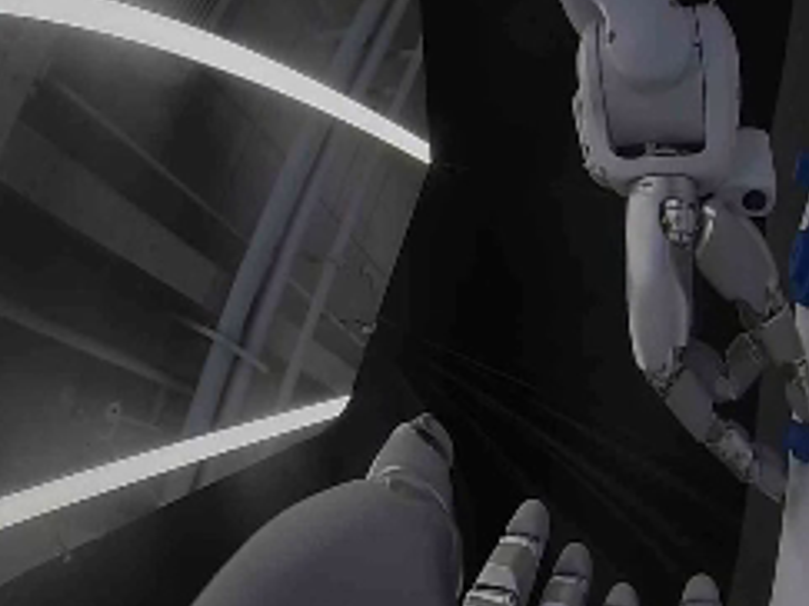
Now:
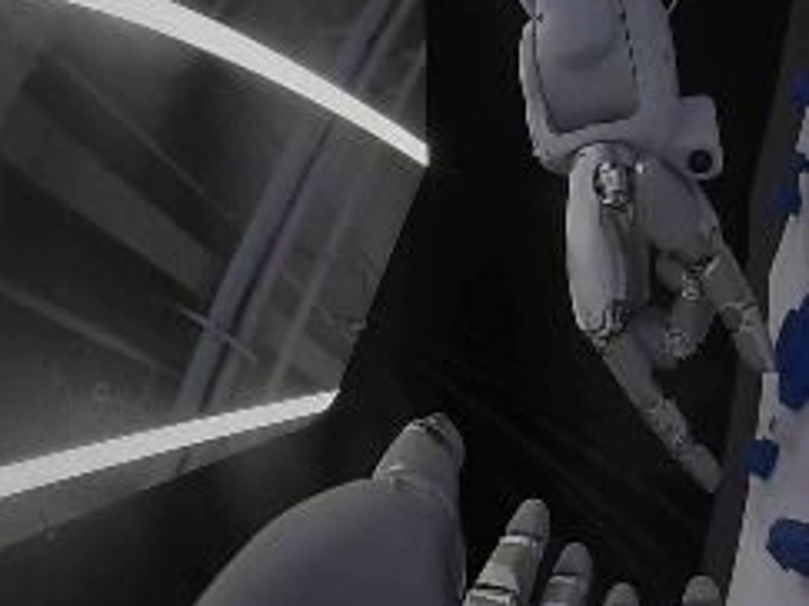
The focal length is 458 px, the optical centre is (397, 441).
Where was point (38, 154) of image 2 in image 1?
[40, 178]
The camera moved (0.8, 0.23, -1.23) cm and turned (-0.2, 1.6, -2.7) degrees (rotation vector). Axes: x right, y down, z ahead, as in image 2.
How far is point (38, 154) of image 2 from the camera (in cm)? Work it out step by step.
Match in image 1: (40, 178)
Lens distortion: too large to triangulate
Depth ≈ 143.7 cm
